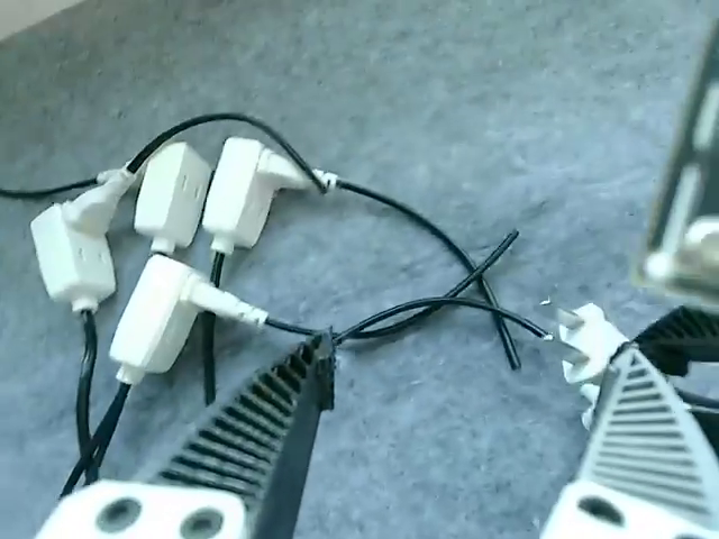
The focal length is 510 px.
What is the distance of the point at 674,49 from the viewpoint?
255 mm

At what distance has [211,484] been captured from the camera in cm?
8.2

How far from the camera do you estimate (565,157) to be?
9.64 inches

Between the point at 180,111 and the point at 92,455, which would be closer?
the point at 92,455

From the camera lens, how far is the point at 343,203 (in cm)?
25.7

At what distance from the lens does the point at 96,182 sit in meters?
0.286

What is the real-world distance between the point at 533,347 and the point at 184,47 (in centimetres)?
26.7

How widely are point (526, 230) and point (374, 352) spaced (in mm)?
90

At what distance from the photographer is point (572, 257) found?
228 mm

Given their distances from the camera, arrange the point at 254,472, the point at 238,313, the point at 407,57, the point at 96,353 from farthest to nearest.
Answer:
the point at 407,57 → the point at 96,353 → the point at 238,313 → the point at 254,472

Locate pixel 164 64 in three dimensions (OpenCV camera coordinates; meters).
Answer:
(-0.119, -0.126, 0.312)

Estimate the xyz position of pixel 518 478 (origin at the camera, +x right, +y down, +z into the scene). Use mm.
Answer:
(63, 83, 201)

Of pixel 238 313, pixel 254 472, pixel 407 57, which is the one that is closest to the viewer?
pixel 254 472

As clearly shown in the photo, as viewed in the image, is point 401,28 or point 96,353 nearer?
point 96,353

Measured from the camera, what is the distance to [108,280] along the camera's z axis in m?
0.261

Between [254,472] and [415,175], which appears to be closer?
[254,472]

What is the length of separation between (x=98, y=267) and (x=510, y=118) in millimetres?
223

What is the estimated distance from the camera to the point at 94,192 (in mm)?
260

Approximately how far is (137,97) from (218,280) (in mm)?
139

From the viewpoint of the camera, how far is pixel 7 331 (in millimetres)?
266

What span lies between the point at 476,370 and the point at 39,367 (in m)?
0.214

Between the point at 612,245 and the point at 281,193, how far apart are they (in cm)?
16.1

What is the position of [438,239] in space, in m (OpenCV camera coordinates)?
(0.038, -0.014, 0.242)
